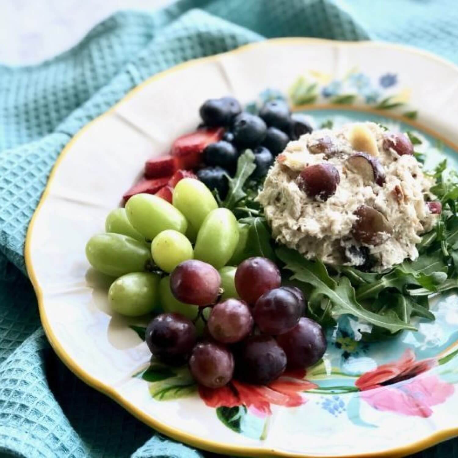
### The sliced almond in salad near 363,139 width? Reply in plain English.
Around 1.0 cm across.

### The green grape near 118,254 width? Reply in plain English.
Around 1.7 cm across.

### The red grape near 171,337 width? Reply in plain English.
Around 1.9 cm across.

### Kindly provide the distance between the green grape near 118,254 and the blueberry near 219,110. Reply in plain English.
About 10.4 cm, straight-line.

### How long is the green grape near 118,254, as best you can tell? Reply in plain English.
I'd put the green grape near 118,254 at 2.6 cm.

